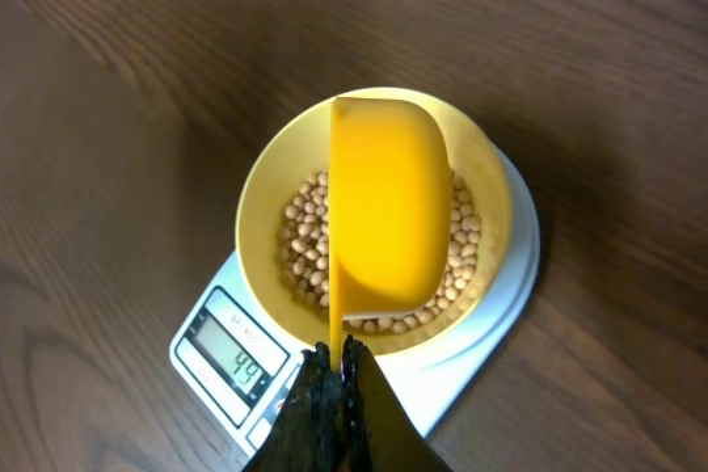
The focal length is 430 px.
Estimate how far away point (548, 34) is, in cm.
26.3
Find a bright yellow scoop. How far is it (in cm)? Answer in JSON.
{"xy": [390, 185], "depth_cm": 9.9}
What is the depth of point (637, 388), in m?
0.201
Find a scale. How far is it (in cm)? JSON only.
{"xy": [235, 355], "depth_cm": 25.6}
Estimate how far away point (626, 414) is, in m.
0.200
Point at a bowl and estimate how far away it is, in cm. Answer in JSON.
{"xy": [294, 156], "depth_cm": 21.5}
